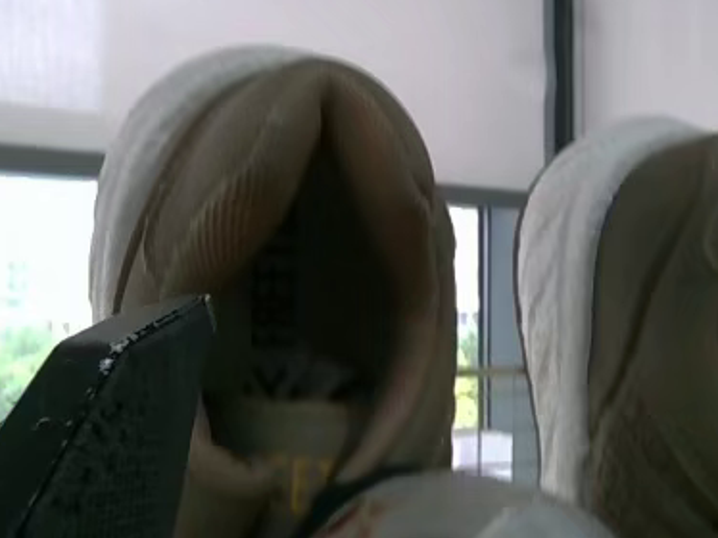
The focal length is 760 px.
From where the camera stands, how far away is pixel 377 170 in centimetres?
16.5

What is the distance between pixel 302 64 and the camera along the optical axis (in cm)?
17.1

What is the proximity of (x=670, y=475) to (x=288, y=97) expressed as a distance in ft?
0.461

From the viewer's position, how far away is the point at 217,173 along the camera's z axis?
0.157 m

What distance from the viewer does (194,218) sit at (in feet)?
0.516

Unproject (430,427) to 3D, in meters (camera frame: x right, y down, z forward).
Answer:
(0.016, 0.035, 0.166)

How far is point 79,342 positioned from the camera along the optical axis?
0.081 meters

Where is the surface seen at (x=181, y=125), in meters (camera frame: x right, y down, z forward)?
(-0.040, -0.033, 0.175)

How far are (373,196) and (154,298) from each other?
0.052 metres

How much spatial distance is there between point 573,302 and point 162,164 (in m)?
0.128

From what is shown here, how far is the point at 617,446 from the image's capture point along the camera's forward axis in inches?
8.27

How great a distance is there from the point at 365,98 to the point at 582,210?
96 millimetres

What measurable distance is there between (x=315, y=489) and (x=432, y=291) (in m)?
0.051

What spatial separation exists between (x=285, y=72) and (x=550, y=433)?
0.140 m

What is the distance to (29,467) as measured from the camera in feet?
0.213

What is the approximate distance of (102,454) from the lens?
2.82 inches

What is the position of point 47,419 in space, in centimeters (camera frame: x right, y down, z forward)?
(-2.8, 1.3, 6.9)

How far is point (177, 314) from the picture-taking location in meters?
0.096
